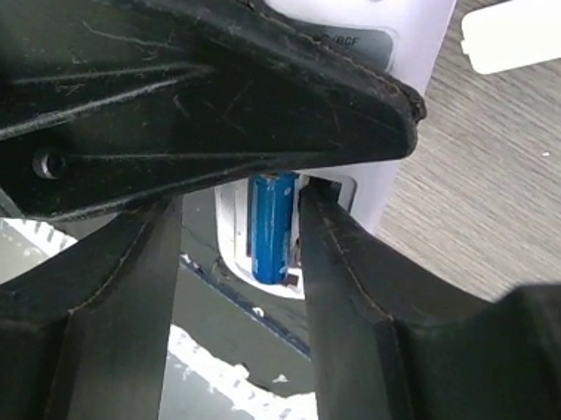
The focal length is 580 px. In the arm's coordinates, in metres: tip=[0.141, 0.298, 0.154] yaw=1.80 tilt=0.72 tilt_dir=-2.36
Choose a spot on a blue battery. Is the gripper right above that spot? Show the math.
Blue battery: at (271, 191)
Where the gripper would land: (366, 90)
Gap right in the image: about 0.013 m, after correcting for the viewing angle (in raw pixels, the point is left of the landing spot)
Gap up in the image: about 0.007 m, after correcting for the viewing angle (in raw pixels, the point is below the landing spot)
Image right, in the arm's axes = (cos(yaw), sin(yaw)) = (cos(1.80), sin(1.80)) = (-0.227, 0.974)
Image up, in the arm's axes = (-sin(yaw), cos(yaw)) = (-0.974, -0.227)
Move = gap right * image right + gap up * image up = 0.013 * (-0.227, 0.974) + 0.007 * (-0.974, -0.227) = (-0.010, 0.011) m
New position = tip + move = (0.141, 0.298) + (-0.010, 0.011) = (0.131, 0.309) m
Distance to move = sqrt((-0.010)^2 + 0.011^2) = 0.015 m
Lined up (within 0.02 m)? 0.015 < 0.02, so yes
